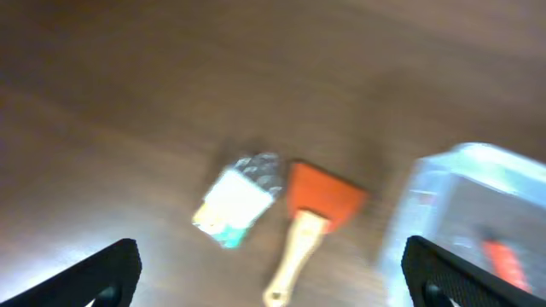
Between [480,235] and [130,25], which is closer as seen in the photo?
[480,235]

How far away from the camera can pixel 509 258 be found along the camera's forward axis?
1.113 ft

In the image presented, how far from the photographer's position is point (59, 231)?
38.2 centimetres

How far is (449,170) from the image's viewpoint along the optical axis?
0.35 meters

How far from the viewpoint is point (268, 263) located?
0.36 meters

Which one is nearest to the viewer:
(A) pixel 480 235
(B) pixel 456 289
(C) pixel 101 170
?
(B) pixel 456 289

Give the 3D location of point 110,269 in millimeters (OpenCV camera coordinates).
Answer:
(-47, 33, 78)

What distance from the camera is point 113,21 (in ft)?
1.30

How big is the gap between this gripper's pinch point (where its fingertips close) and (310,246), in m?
0.26

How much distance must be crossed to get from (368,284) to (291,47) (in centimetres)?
32.7

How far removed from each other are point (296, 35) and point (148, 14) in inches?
8.42

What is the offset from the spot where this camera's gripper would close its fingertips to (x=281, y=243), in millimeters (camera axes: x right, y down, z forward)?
(11, 83, 265)

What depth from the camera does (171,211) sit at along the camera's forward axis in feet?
1.22

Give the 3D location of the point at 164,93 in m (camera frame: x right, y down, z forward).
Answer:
(-0.153, -0.085, 0.384)

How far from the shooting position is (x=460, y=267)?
69mm

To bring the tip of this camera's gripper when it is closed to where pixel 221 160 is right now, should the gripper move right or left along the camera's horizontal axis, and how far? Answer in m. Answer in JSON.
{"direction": "left", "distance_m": 0.070}

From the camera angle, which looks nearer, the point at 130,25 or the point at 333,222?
the point at 333,222

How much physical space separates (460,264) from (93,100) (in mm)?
454

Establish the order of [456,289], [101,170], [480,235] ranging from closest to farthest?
1. [456,289]
2. [480,235]
3. [101,170]

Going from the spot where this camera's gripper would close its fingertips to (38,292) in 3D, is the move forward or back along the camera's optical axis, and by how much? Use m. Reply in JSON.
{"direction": "back", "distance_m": 0.035}

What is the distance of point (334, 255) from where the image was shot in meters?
0.35

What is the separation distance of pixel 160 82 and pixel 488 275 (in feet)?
1.32

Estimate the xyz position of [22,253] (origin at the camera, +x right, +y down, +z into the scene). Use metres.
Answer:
(-0.352, 0.140, 0.384)

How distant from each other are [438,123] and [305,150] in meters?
0.17

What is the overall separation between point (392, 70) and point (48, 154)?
492mm

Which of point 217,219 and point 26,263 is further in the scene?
point 26,263

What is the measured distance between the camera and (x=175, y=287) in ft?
1.20
